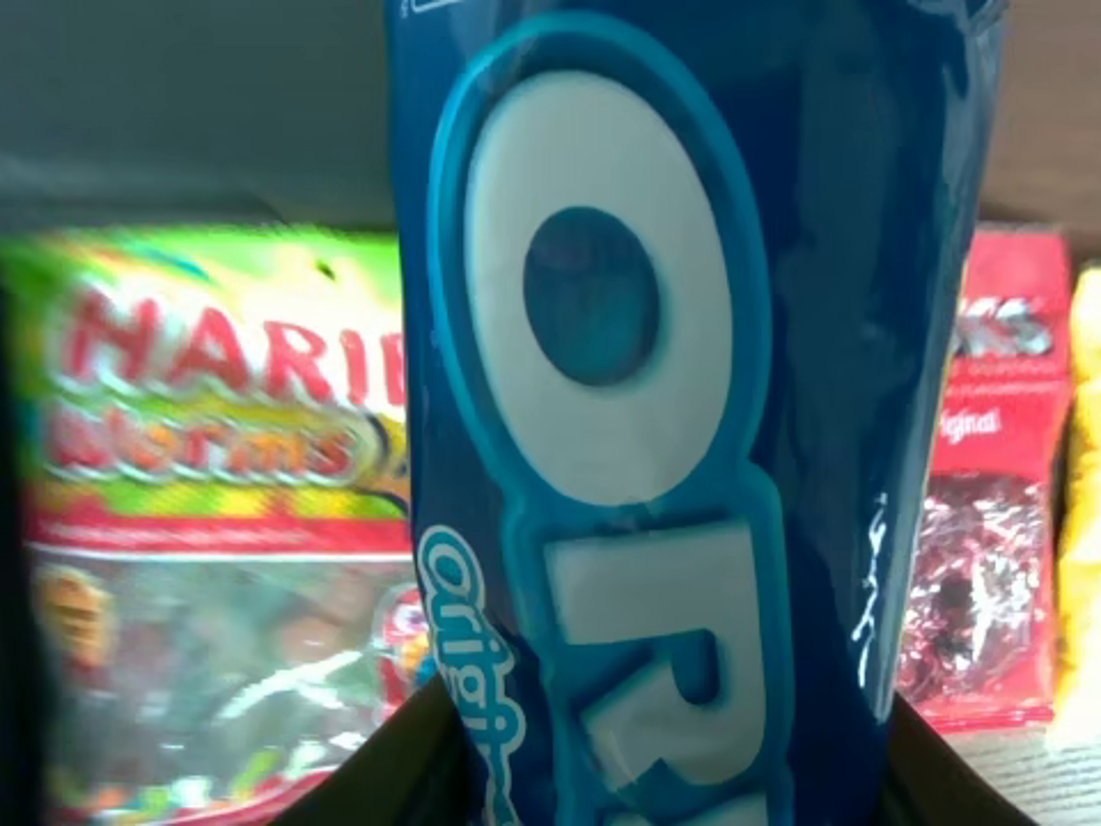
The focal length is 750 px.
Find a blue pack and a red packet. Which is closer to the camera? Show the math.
Blue pack: at (686, 164), depth ≈ 5.2 cm
Red packet: at (978, 652), depth ≈ 23.7 cm
Comparison: 5.2 < 23.7
Closer: blue pack
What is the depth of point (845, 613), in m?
0.061
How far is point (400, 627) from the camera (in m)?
0.184
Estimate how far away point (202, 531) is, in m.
0.171
